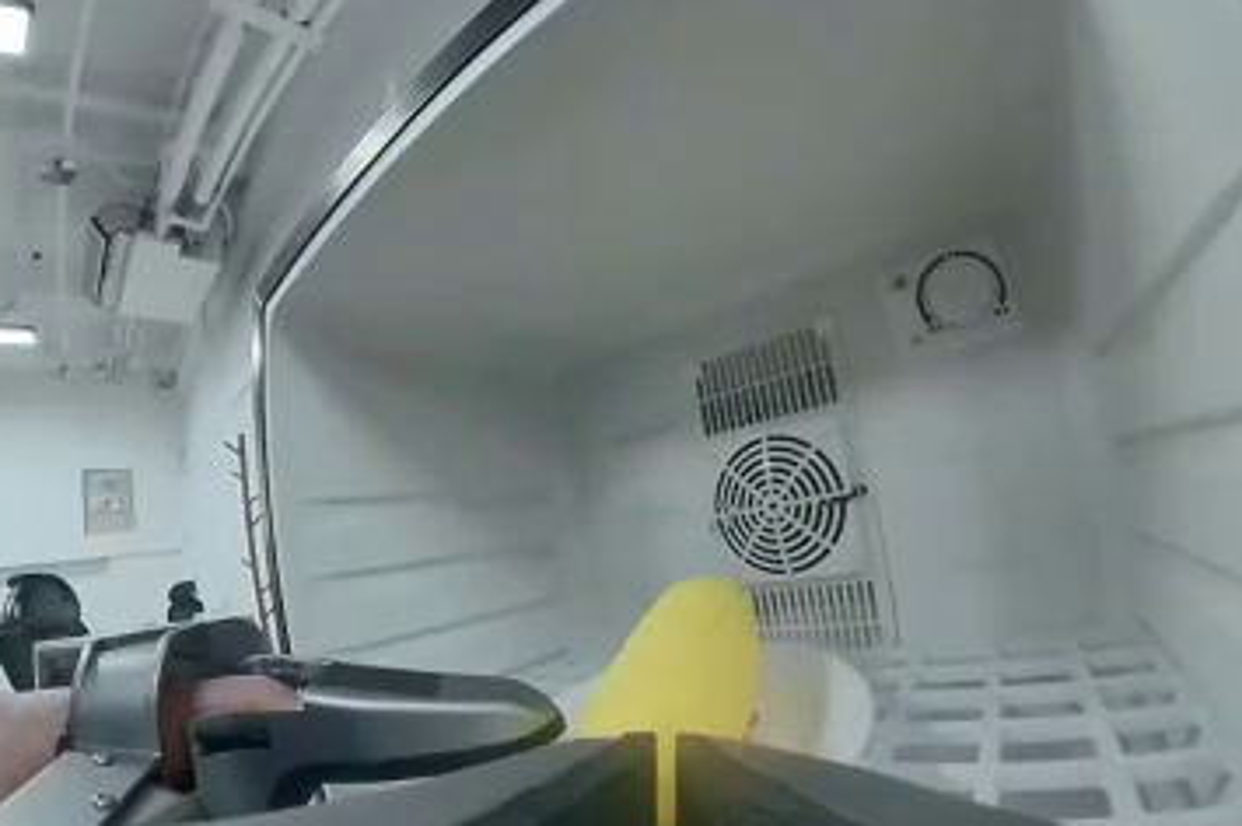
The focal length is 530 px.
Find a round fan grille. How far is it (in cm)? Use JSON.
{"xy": [788, 505], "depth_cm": 29.5}
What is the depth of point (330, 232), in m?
0.195
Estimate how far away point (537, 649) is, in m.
0.351
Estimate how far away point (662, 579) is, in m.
0.352
